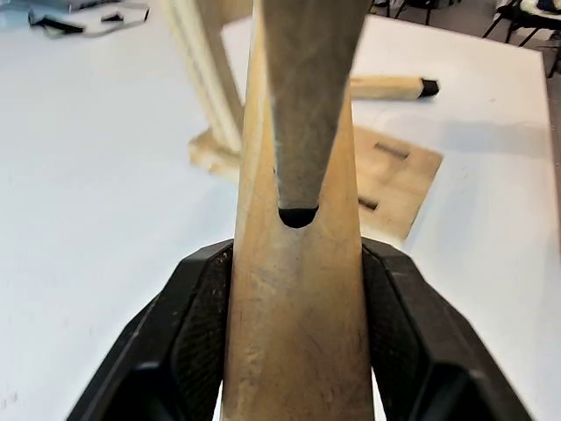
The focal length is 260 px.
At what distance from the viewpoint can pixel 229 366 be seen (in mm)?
74

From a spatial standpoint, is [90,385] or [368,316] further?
[368,316]

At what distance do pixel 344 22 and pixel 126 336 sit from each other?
6.8 centimetres

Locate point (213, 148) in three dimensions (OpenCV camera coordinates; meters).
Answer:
(-0.081, -0.085, 0.287)

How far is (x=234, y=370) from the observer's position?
73 millimetres

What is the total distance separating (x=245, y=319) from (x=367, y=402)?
0.04 m

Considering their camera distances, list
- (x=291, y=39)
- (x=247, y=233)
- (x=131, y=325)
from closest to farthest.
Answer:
(x=291, y=39), (x=131, y=325), (x=247, y=233)

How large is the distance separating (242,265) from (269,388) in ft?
0.11

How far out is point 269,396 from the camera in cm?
7.1

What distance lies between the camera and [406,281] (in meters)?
0.06

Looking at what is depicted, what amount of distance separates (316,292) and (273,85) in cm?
5.3

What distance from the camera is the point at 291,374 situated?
0.07 m

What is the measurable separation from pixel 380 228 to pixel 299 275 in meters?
0.19

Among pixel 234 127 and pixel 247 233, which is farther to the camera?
pixel 234 127

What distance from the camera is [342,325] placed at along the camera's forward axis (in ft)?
0.24

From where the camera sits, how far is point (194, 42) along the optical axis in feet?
0.64

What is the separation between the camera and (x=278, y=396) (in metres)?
0.07

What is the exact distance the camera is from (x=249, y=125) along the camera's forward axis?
9.3cm

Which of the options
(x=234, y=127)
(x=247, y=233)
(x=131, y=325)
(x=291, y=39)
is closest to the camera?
(x=291, y=39)

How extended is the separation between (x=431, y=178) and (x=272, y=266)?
26.7 cm

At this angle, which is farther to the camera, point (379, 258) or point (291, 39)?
point (379, 258)

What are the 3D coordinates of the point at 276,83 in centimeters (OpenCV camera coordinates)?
(-0.2, -2.2, 4.1)

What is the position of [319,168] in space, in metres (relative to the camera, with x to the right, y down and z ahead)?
(0.007, -0.012, 0.057)
